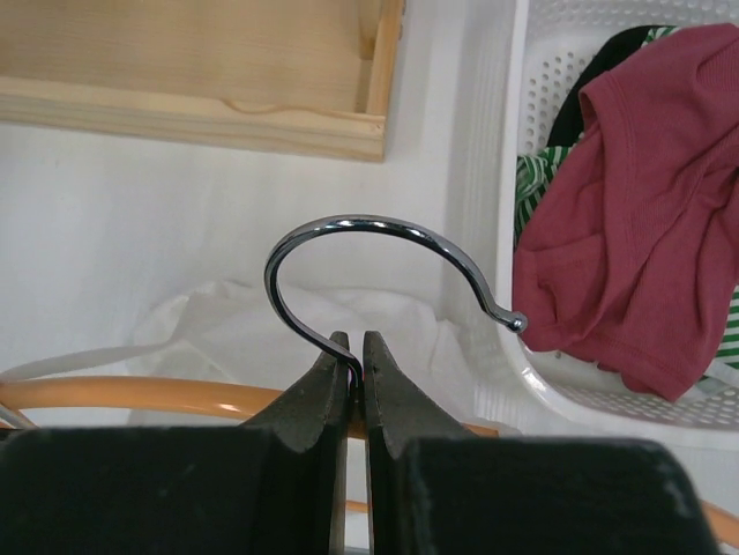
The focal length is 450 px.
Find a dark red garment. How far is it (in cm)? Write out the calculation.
Location: (627, 257)
Edge pixels: (597, 361), (704, 27)
Apparent size = sqrt((704 - 597)^2 + (361 - 27)^2) = 351 px
Physical size ≈ 22.6 cm
Distance from the camera = focal length * physical size / apparent size = 450 * 22.6 / 351 = 29.0 cm
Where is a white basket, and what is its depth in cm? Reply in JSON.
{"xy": [566, 31], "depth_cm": 39.3}
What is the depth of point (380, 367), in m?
0.110
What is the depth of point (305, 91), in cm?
39.6
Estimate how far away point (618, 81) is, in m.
0.311
